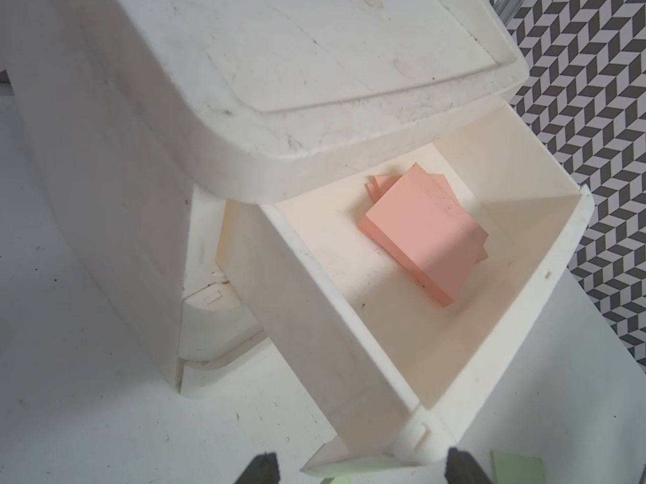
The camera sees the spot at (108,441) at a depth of 25.4 cm.
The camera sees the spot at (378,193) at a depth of 24.5 cm.
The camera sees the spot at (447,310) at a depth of 21.8 cm.
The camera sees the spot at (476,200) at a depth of 30.4 cm.
